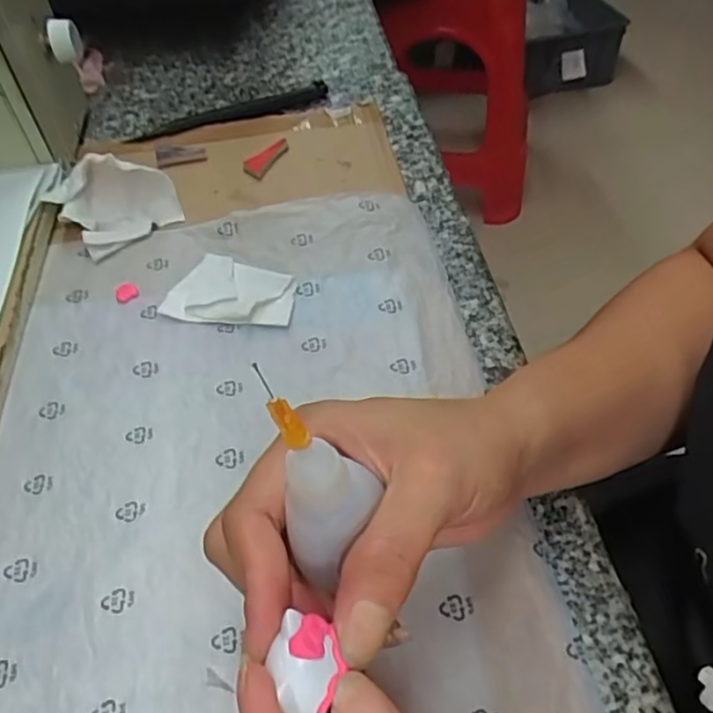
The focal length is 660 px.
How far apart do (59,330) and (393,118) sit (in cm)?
28.1

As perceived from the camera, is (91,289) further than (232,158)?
No

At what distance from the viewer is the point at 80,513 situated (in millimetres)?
277

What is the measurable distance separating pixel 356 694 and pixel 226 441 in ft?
0.510

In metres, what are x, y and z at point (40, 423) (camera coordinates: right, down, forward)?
(-0.147, 0.031, 0.308)

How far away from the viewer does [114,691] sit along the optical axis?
0.230 m

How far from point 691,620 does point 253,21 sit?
587 millimetres

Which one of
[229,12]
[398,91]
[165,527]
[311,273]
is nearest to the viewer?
[165,527]

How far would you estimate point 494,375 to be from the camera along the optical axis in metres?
0.327

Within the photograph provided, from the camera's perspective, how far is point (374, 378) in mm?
315

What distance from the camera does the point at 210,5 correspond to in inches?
22.97

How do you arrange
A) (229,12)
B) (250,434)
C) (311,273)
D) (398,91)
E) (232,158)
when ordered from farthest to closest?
(229,12) → (398,91) → (232,158) → (311,273) → (250,434)

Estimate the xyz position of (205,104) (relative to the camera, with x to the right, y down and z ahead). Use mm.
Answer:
(-118, -197, 516)

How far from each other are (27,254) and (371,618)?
0.300m

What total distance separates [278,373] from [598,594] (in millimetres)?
166

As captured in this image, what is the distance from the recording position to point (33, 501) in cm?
28.2

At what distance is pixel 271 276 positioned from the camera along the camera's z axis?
35.6cm

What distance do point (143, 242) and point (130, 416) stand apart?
12.5 cm

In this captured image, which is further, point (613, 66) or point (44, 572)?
point (613, 66)

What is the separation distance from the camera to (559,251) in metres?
1.839

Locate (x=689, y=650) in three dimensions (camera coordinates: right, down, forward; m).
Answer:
(0.142, 0.125, 0.281)

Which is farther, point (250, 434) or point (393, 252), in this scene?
point (393, 252)

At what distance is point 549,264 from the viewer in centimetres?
181.0
